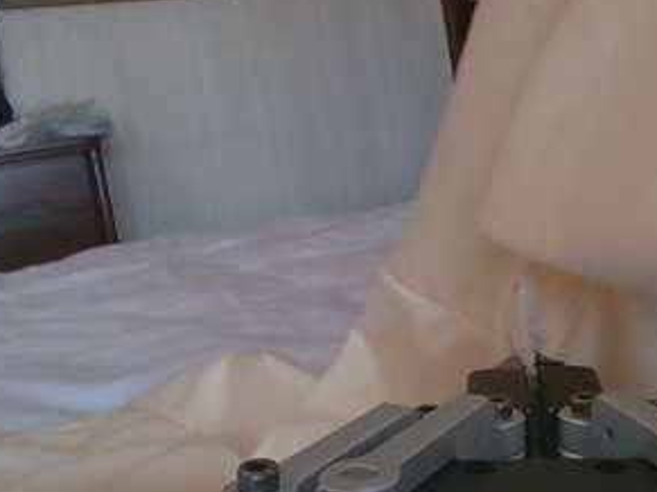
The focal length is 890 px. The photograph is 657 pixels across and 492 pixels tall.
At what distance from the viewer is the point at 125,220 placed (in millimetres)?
3550

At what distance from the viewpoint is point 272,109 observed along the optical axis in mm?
3712

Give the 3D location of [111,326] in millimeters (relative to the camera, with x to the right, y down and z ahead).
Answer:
(-184, 68, 824)

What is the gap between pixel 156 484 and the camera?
14.01 inches

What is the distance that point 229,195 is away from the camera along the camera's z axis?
3.672 meters

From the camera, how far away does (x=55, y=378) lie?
642mm

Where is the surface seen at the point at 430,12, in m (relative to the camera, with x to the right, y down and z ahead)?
(0.454, -1.048, 3.910)

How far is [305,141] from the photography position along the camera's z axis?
3.764m

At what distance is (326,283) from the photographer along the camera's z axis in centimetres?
85.9

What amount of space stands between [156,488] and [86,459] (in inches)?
2.13

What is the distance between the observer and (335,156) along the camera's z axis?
149.80 inches

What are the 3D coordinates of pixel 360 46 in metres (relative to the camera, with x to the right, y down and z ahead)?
(0.139, -0.862, 3.814)

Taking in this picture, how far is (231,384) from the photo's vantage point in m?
0.408
